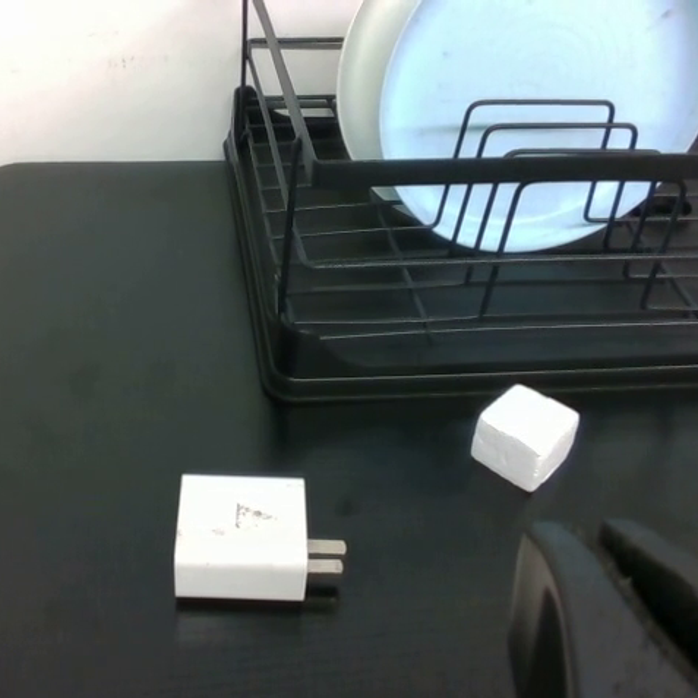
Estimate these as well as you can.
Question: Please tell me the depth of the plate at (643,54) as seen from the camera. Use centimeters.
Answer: 53.0

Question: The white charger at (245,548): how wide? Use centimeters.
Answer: 7.0

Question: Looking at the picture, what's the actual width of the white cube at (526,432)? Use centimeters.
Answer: 4.6

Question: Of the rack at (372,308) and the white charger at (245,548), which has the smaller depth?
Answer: white charger

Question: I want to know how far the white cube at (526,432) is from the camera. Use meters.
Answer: 0.418

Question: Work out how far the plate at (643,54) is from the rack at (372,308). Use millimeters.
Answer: 223

